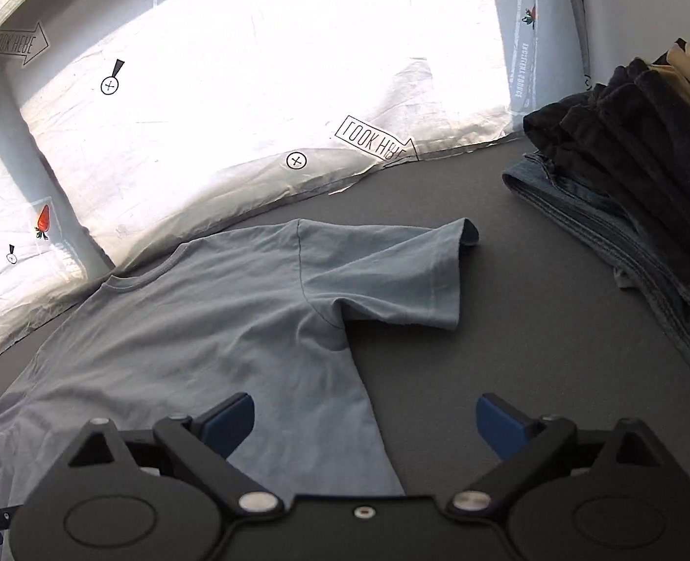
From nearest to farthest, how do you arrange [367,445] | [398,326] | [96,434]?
[96,434], [367,445], [398,326]

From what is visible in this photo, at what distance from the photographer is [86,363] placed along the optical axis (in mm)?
381

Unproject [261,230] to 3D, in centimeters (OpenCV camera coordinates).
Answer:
(-10.9, -6.6, 46.6)

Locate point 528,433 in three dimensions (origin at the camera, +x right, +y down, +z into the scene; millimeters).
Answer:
(50, 42, 85)

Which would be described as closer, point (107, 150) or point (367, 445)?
point (367, 445)

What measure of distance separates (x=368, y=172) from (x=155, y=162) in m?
0.309

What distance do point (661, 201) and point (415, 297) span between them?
210mm

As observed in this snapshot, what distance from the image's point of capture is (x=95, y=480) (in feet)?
0.167

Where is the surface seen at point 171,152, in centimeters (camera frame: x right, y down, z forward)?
(-24.7, -18.4, 45.5)

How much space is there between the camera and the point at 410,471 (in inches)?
7.72

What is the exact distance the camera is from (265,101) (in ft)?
1.480

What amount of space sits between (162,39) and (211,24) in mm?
66

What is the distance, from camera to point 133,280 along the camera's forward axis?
19.09 inches

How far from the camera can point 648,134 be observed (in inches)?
6.94

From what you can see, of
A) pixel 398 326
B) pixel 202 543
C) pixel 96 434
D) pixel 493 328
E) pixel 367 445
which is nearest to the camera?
pixel 202 543

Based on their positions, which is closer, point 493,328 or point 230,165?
point 493,328

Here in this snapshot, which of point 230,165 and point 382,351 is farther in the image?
point 230,165

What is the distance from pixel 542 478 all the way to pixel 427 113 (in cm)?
51.3

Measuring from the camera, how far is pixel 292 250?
1.342 feet

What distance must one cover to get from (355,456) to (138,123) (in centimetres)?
48.3

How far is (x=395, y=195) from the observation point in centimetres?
44.4

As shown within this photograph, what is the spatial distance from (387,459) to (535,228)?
0.261m

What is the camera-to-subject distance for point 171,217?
531 millimetres
